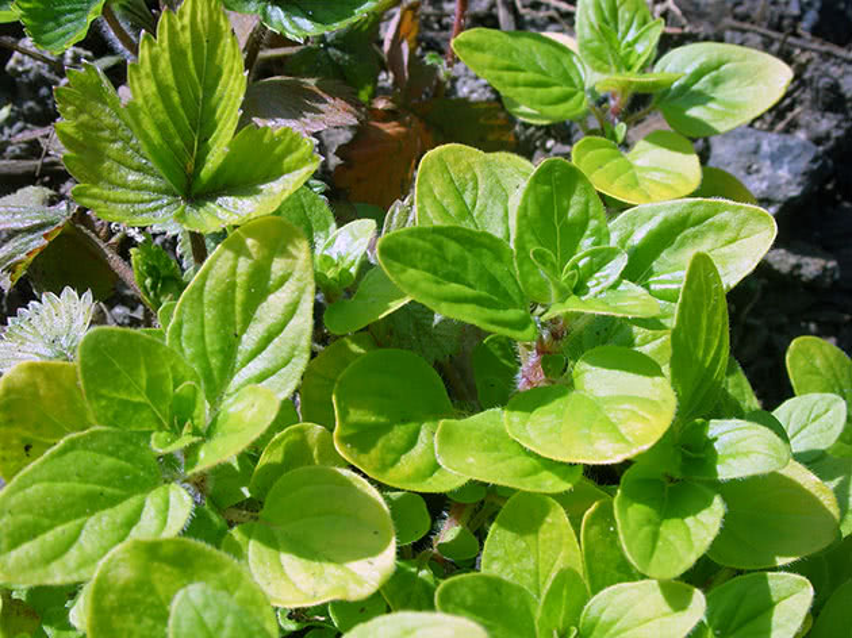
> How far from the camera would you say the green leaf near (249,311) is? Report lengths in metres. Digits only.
0.167
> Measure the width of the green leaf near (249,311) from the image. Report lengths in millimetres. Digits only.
17
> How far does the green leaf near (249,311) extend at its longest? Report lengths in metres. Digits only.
0.025
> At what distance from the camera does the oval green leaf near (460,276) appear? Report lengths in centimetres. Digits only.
16.7
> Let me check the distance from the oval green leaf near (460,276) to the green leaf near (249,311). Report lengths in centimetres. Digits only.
2.8
